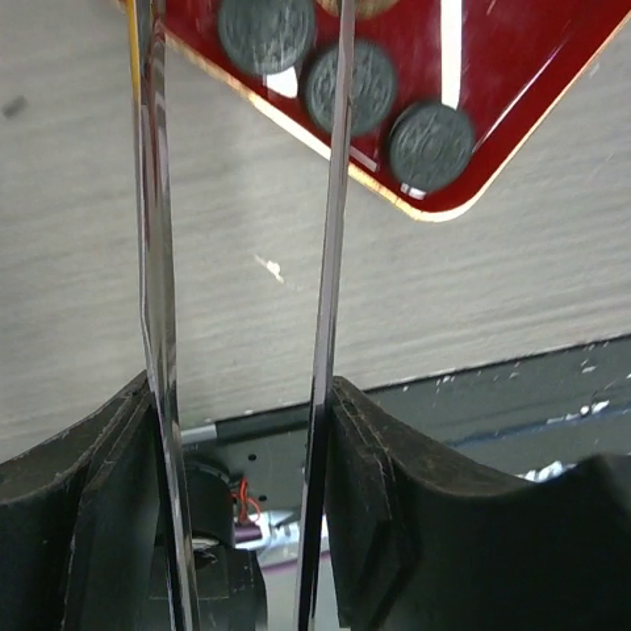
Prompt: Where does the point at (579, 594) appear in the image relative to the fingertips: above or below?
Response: In the image, the point at (579, 594) is below the fingertips.

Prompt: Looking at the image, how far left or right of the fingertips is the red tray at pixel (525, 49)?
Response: Should be 14.1 centimetres right.

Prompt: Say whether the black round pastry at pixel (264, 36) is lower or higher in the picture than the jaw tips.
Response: In the picture, the black round pastry at pixel (264, 36) appears higher than the jaw tips.

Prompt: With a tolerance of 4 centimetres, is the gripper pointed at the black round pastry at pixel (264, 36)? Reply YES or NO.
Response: YES

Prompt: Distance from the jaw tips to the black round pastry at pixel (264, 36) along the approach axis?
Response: Still 16.9 centimetres.

